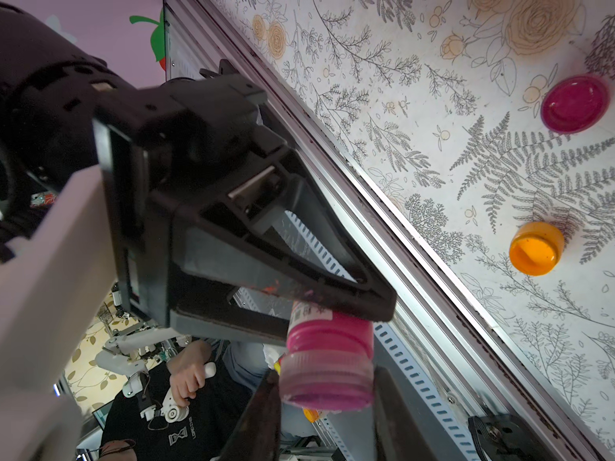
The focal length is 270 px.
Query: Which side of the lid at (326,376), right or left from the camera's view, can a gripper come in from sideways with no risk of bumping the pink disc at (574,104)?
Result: left
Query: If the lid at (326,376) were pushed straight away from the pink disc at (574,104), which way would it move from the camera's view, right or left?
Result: left
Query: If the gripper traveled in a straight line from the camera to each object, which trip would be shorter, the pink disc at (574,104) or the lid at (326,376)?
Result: the lid
